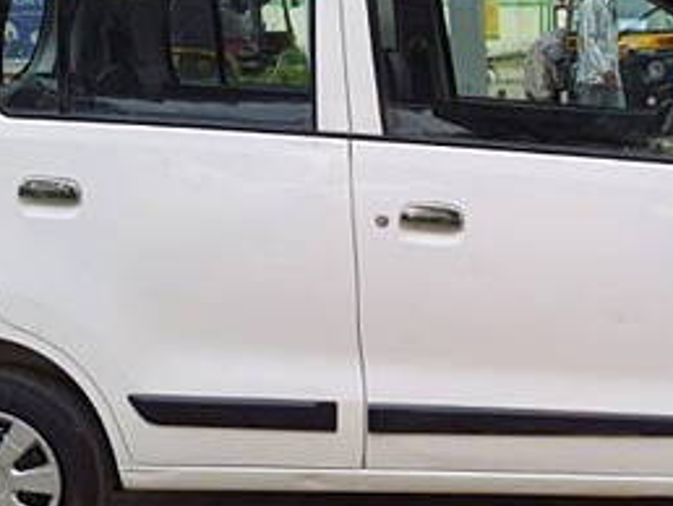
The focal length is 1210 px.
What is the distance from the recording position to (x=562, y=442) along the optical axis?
3353mm

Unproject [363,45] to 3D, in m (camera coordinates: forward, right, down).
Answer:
(3.38, 0.08, -0.58)

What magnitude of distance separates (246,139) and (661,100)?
1.18 meters

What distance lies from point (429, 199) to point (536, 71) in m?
0.65

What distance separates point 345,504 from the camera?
166 inches

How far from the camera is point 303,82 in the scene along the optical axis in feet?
11.3

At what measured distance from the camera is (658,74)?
3415 mm

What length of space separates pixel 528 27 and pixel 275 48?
823mm

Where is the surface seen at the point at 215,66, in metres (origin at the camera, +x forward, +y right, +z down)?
(3.53, -0.34, -0.53)

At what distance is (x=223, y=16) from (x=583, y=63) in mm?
1084

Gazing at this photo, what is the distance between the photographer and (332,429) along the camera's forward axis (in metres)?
3.51

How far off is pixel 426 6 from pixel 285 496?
1.85 metres

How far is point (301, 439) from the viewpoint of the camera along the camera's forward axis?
11.6 feet

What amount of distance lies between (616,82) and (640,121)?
0.23 m

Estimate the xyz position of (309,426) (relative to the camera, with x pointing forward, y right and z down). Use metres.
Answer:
(3.52, -0.07, 0.49)

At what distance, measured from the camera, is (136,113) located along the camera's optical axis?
139 inches

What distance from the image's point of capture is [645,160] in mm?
3201

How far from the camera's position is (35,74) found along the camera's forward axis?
3.60 metres
